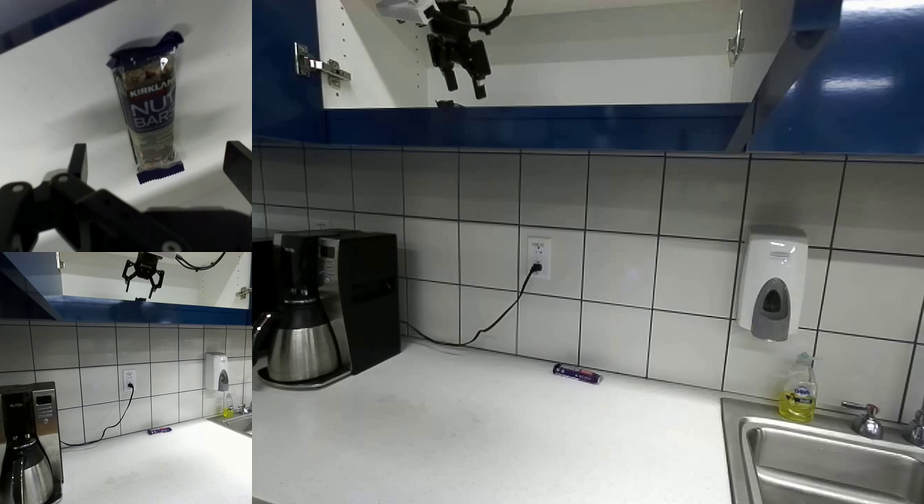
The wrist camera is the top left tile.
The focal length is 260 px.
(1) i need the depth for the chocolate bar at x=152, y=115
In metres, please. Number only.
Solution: 0.174
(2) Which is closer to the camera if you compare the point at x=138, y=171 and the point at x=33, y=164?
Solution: point at x=33, y=164
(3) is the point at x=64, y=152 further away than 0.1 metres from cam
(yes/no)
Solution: Yes.
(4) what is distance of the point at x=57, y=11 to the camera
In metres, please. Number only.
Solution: 0.133
